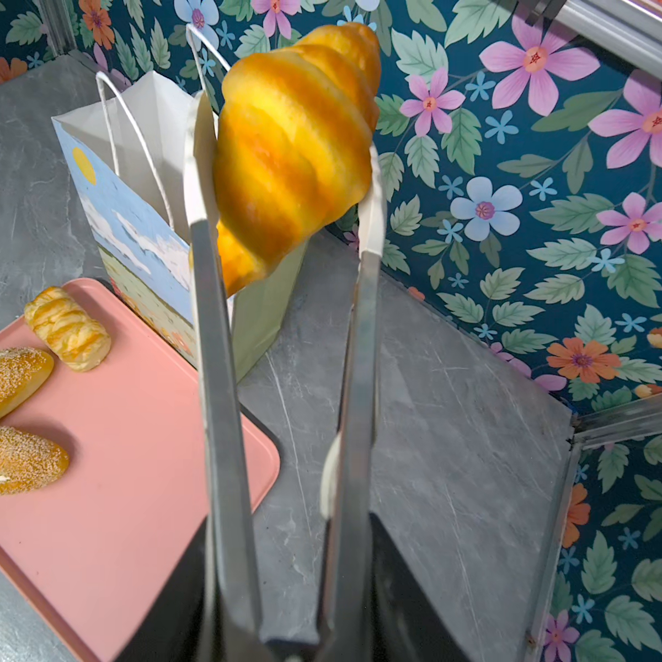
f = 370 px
Q1. Tell me the along-axis distance from the gripper's tips to the croissant at pixel x=298, y=118.
1. 6.7 cm
2. 37.8 cm
3. 12.0 cm
4. 21.3 cm
A1. 1. 6.7 cm

Q2. Sideways adjustment for the croissant at pixel x=298, y=118?
A2. Right by 0.5 cm

Q3. If I want the fingers aimed exactly at the pink tray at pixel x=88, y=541, how do I shift them without going forward?
1. right by 21.5 cm, up by 29.8 cm
2. left by 21.5 cm, up by 29.8 cm
3. right by 21.5 cm, down by 29.8 cm
4. left by 21.5 cm, down by 29.8 cm
A3. 4. left by 21.5 cm, down by 29.8 cm

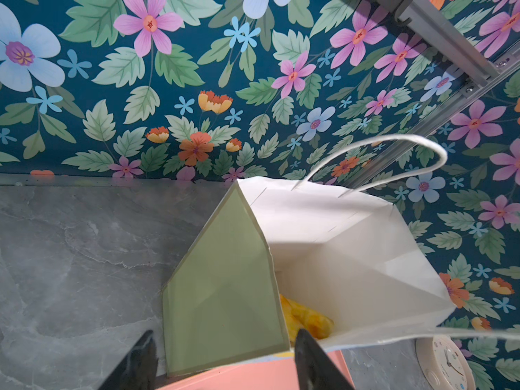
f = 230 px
Q4. Tell me the along-axis distance from the gripper's tips to the paper bag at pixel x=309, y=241.
1. 6.5 cm
2. 39.2 cm
3. 21.6 cm
4. 11.9 cm
A4. 3. 21.6 cm

Q5. Sideways adjustment for the paper bag?
1. left by 12.0 cm
2. right by 12.0 cm
A5. 2. right by 12.0 cm

Q6. If I want the fingers aimed exactly at the pink tray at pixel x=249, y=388, how do I shift them without going forward?
1. right by 3.6 cm, up by 29.7 cm
2. right by 3.6 cm, down by 29.7 cm
3. left by 3.6 cm, up by 29.7 cm
4. left by 3.6 cm, down by 29.7 cm
A6. 2. right by 3.6 cm, down by 29.7 cm

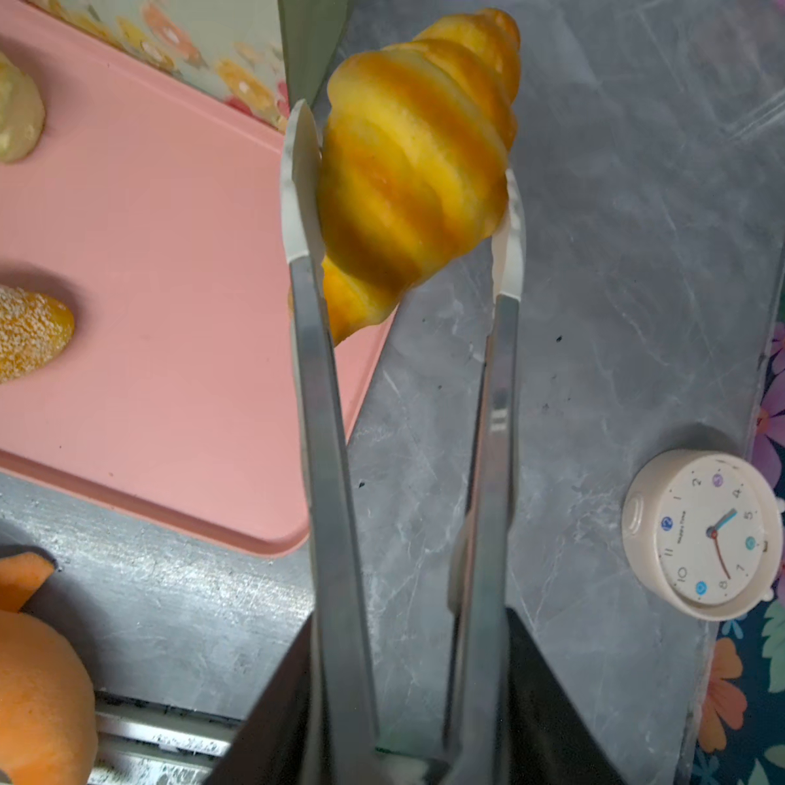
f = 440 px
Q7. Tell me the along-axis distance from the gripper's tips to the croissant at pixel x=421, y=121.
1. 2.0 cm
2. 9.5 cm
3. 20.8 cm
4. 4.4 cm
A7. 2. 9.5 cm

Q8. Sideways adjustment for the pink tray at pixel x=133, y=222?
1. right by 19.0 cm
2. left by 19.0 cm
A8. 2. left by 19.0 cm

Q9. If I want the fingers aimed exactly at the croissant at pixel x=421, y=121, how do I shift them without going forward?
1. right by 0.6 cm, down by 9.3 cm
2. right by 0.6 cm, up by 9.3 cm
A9. 2. right by 0.6 cm, up by 9.3 cm

